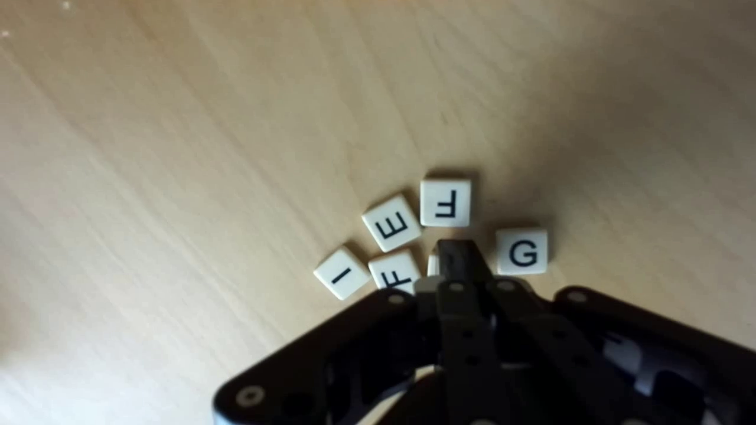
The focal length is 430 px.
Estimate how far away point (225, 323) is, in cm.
20.7
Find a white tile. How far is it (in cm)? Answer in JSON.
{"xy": [390, 220], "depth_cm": 17.0}
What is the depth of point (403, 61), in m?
0.15
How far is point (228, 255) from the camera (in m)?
0.19
